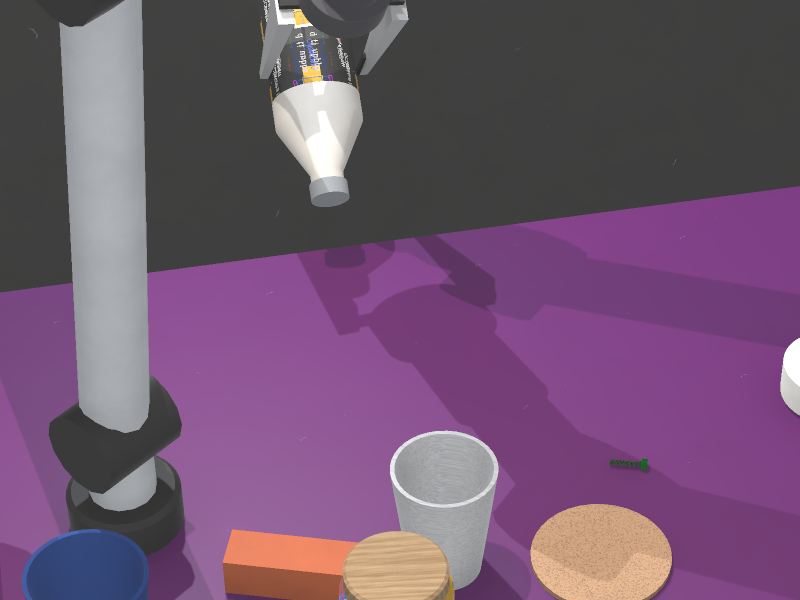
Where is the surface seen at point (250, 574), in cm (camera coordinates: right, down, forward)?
(-10.1, 18.6, 158.5)

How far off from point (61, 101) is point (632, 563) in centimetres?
75.4

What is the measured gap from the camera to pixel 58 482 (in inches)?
66.31

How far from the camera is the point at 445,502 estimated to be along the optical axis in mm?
1616

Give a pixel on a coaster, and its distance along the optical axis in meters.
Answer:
(600,554), 1.617 meters

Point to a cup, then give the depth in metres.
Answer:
(447, 481), 1.605 metres

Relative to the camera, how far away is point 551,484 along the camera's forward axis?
1674mm

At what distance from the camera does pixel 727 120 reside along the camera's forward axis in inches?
88.35

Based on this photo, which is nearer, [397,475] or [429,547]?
[429,547]

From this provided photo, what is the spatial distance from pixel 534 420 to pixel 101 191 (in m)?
0.45

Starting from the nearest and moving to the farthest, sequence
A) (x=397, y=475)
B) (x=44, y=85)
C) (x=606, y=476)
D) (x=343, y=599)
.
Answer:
(x=343, y=599) → (x=397, y=475) → (x=606, y=476) → (x=44, y=85)

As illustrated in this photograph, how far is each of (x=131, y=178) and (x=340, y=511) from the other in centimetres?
35.3

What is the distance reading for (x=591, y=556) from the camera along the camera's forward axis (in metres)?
1.61

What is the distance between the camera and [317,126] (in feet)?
5.92

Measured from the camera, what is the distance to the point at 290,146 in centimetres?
182.3

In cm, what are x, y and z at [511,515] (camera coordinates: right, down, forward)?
(7.9, 15.2, 165.2)

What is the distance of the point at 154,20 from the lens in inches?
80.69

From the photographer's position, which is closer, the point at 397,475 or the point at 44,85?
the point at 397,475

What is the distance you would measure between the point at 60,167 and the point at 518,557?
710 millimetres
